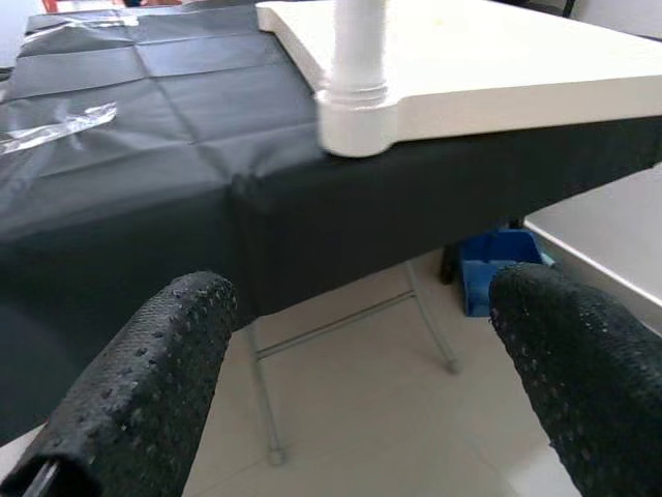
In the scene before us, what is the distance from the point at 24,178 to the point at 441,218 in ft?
1.14

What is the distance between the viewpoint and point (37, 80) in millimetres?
507

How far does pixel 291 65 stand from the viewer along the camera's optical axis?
0.55 meters

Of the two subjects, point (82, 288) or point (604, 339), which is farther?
point (82, 288)

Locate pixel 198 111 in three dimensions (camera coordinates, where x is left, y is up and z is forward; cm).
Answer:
(13.5, 13.0, 41.9)

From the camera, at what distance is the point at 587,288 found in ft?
0.26

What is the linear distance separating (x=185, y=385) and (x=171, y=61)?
596 millimetres

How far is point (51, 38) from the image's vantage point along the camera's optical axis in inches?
26.64

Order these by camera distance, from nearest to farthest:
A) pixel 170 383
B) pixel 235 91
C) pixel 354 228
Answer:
pixel 170 383
pixel 354 228
pixel 235 91

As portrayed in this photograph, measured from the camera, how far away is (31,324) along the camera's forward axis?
0.881 feet

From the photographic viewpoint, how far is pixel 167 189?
11.79 inches

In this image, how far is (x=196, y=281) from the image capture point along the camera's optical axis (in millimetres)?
88

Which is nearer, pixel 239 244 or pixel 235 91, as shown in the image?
pixel 239 244

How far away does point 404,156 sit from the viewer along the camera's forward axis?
1.154ft

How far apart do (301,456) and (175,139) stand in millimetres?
709

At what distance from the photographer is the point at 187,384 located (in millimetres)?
71

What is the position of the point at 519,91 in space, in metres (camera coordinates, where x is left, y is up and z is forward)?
(-0.160, 0.127, 0.355)

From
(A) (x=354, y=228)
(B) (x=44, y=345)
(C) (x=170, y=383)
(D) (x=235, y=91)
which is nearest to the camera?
(C) (x=170, y=383)

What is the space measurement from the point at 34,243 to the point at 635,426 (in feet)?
1.02

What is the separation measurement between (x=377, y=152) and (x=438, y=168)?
63mm

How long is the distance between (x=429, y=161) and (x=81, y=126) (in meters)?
0.32

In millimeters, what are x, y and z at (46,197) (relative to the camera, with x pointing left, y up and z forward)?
(203, 30, 293)
